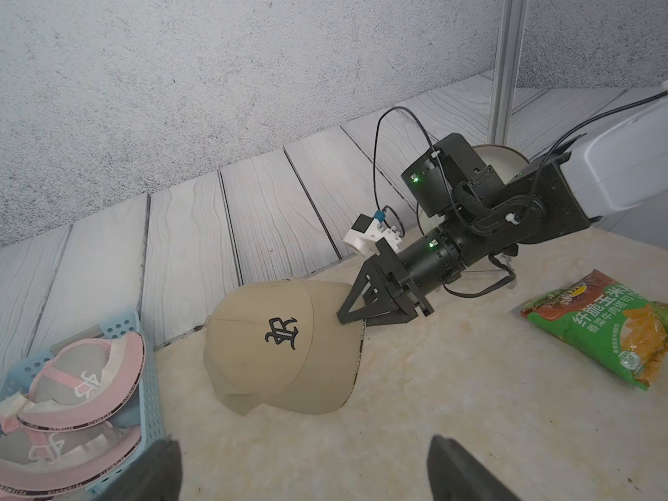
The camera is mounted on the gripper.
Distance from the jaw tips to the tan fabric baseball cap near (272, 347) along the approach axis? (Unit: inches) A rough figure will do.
roughly 10 inches
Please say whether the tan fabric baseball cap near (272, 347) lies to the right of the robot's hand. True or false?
false
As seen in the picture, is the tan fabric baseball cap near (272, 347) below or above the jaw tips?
above
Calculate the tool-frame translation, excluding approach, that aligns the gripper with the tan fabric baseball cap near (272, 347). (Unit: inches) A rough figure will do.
left by 1 inch, then down by 7 inches
